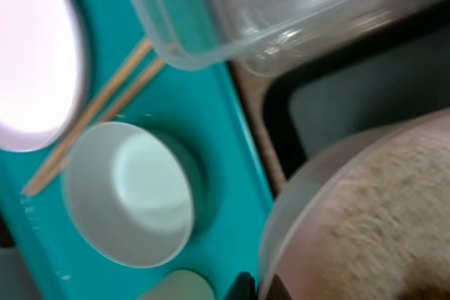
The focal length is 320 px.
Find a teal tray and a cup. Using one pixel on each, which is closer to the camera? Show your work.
Teal tray: pixel (186, 106), depth ≈ 26.2 cm
Cup: pixel (133, 181), depth ≈ 29.3 cm
Depths: 26.2 < 29.3
Closer: teal tray
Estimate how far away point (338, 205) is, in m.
0.124
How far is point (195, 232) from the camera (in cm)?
29.2
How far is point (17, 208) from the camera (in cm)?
35.1
